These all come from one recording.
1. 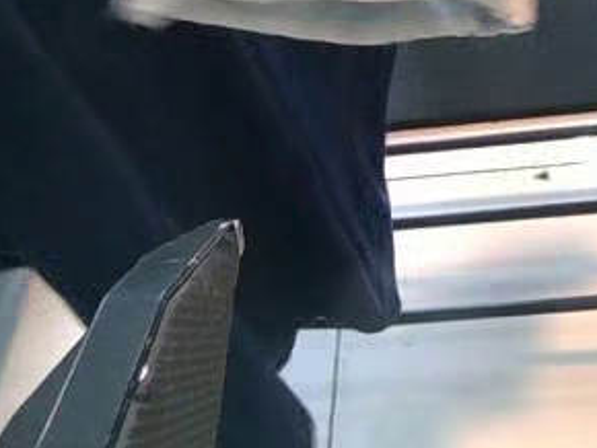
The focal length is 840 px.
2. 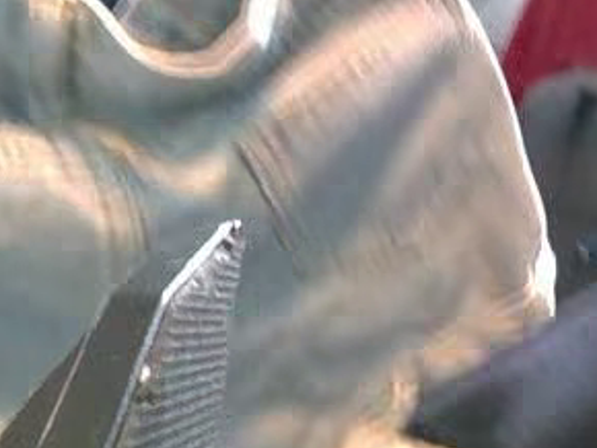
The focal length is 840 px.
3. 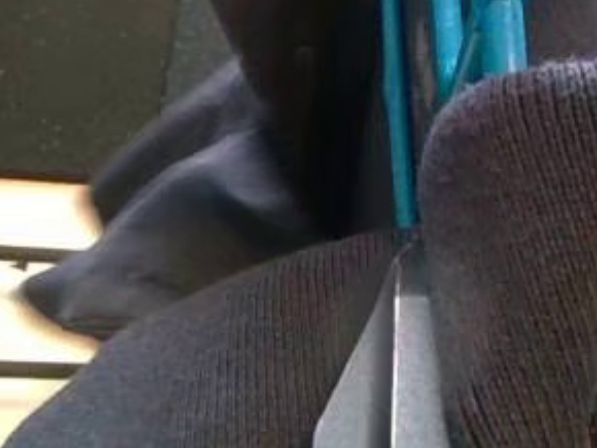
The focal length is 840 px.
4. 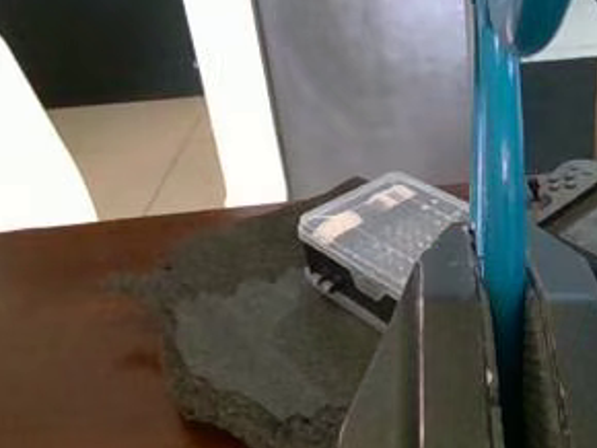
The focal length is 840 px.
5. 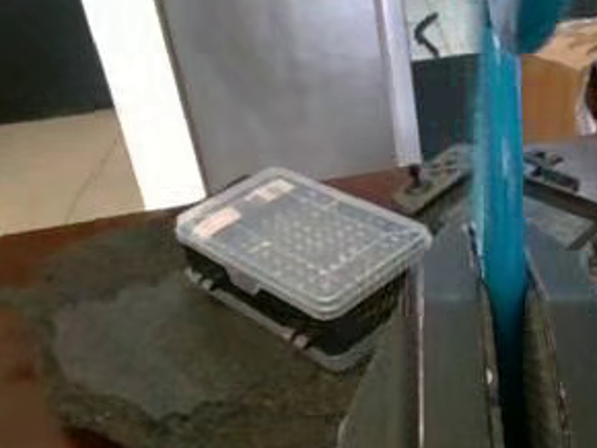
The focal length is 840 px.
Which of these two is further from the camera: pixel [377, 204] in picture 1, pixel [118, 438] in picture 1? Pixel [377, 204] in picture 1.
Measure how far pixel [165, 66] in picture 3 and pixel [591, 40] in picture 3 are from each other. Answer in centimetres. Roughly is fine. 94 cm.
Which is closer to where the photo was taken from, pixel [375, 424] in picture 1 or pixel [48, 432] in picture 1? Pixel [48, 432] in picture 1.
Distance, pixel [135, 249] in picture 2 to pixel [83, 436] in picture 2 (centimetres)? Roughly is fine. 18 cm.
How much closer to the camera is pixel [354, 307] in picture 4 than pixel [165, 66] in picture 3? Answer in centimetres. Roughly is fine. 50 cm.
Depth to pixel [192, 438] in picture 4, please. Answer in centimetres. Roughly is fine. 47 cm.
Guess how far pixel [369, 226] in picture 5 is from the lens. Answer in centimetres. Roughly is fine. 49 cm.
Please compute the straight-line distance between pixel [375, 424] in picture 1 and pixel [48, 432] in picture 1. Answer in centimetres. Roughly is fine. 80 cm.
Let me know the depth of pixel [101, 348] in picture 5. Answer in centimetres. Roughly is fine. 51 cm.
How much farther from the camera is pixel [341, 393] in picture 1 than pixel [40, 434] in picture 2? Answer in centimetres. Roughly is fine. 81 cm.
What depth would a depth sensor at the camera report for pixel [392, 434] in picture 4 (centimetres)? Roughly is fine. 7 cm.
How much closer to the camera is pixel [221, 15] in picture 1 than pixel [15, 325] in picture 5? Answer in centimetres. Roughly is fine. 37 cm.
